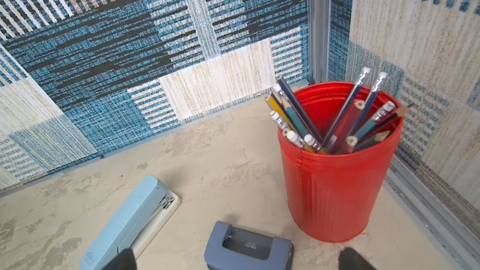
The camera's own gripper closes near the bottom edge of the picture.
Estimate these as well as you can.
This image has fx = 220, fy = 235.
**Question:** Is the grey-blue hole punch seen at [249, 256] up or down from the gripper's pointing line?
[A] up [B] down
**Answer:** B

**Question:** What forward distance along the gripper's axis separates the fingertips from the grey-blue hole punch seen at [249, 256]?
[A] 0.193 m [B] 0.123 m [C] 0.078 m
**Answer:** B

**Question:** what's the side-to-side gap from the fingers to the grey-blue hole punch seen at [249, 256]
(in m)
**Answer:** Right by 0.014 m.

